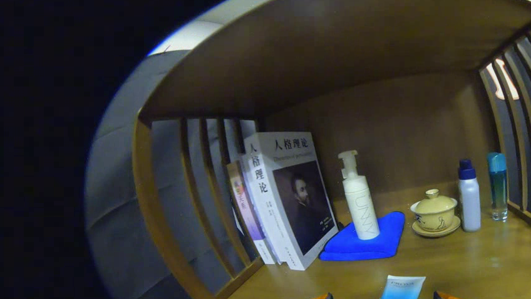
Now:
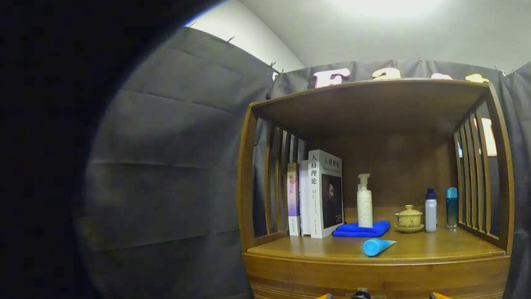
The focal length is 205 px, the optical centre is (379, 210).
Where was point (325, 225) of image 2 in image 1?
[305, 248]
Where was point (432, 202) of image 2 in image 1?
[471, 183]
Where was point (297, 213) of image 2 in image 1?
[262, 235]
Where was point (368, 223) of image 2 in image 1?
[371, 229]
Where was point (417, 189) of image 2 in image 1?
[439, 159]
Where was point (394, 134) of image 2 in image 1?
[385, 79]
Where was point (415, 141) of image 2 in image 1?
[420, 85]
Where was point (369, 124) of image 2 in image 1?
[335, 68]
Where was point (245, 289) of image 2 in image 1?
out of view
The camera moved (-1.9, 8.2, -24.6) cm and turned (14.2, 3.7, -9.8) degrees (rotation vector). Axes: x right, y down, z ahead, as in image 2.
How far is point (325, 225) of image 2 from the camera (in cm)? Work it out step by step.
Match in image 1: (305, 248)
Lens distortion: too large to triangulate
Depth by eye ≈ 54.5 cm
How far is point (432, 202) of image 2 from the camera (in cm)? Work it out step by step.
Match in image 1: (471, 183)
Lens distortion: too large to triangulate
Depth by eye ≈ 55.8 cm
